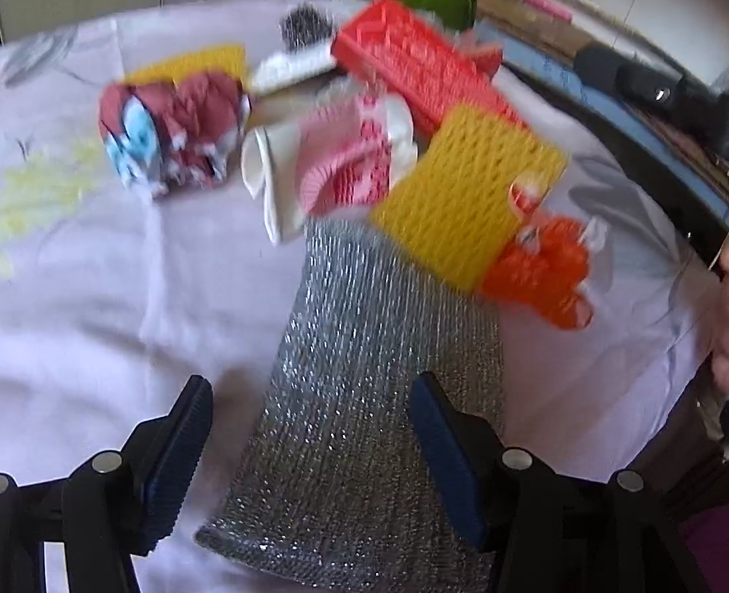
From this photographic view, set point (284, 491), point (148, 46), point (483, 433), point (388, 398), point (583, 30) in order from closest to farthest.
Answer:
point (483, 433)
point (284, 491)
point (388, 398)
point (148, 46)
point (583, 30)

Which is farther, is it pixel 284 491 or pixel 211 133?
pixel 211 133

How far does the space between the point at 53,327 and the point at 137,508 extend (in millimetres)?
96

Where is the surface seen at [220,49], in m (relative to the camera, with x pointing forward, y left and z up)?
(0.207, 0.085, 0.152)

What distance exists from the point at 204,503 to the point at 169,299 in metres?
0.077

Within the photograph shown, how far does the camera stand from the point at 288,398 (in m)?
0.131

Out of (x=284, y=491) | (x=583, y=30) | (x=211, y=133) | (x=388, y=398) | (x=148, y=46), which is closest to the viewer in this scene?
(x=284, y=491)

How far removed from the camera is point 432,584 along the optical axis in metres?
0.101

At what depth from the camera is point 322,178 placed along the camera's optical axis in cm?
16.9

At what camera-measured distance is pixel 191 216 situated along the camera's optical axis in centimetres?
16.8

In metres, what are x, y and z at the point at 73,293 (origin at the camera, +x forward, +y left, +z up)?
(0.130, 0.113, 0.000)

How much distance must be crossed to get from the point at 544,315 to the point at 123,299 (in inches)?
6.79

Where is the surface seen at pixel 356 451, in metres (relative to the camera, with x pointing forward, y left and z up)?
(0.123, 0.002, -0.049)

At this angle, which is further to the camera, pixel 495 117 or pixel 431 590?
pixel 495 117

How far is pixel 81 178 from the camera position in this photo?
16.3 centimetres

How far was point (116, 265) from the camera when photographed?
143 millimetres

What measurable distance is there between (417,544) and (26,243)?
0.641 feet

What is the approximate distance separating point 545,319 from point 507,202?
6.0cm

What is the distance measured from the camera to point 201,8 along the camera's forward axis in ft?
0.918

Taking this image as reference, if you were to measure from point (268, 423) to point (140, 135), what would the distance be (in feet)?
0.383

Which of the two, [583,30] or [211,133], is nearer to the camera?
[211,133]

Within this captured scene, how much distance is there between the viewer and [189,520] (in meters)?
0.100

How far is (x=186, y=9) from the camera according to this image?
0.273m
